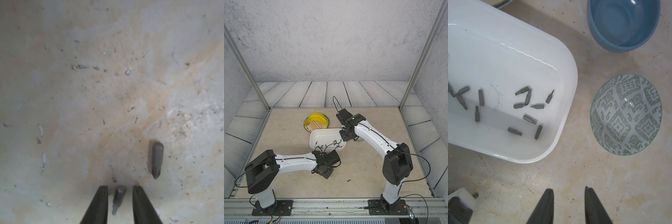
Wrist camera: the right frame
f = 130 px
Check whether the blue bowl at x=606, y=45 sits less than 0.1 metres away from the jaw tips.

no

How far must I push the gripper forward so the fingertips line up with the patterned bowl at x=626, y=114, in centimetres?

15.6 centimetres

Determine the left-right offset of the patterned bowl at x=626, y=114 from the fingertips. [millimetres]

right by 101 millimetres

